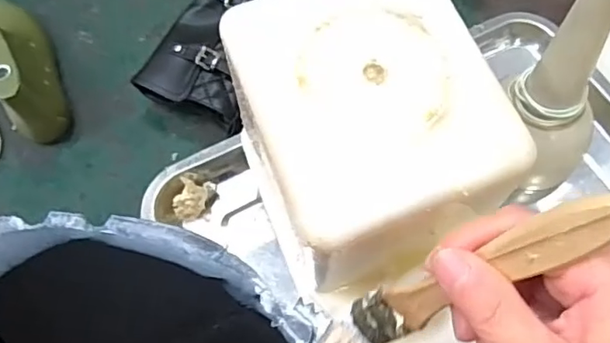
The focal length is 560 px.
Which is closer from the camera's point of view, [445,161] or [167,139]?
[445,161]

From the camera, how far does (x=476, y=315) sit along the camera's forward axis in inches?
7.26

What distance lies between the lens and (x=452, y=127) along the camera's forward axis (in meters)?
0.274

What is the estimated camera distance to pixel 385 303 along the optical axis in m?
0.223

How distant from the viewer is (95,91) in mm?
564

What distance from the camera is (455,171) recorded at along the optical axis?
0.871ft

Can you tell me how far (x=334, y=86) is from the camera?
0.940 feet

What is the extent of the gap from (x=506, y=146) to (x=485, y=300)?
0.350ft

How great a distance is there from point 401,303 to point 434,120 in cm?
10.0

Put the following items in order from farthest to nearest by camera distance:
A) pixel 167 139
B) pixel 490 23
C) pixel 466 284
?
pixel 167 139
pixel 490 23
pixel 466 284

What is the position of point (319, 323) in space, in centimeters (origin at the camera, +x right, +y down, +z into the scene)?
(0.7, 6.5, 23.8)

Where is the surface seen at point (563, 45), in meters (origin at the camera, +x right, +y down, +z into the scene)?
(0.163, -0.080, 0.337)

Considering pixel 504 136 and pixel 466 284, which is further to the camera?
pixel 504 136

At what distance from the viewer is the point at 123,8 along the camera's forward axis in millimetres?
620

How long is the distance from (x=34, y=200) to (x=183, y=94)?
160 millimetres

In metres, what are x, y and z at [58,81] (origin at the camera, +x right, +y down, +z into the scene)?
(-0.239, -0.088, 0.565)

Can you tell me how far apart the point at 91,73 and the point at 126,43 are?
4.8cm

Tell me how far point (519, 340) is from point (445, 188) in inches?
3.89

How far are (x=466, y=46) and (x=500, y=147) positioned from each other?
0.208 ft

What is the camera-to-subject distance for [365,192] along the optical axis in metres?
0.268

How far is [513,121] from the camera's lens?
273 millimetres

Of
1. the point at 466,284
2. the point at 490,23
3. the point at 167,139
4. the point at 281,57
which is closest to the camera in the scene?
the point at 466,284

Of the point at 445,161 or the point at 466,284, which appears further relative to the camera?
the point at 445,161
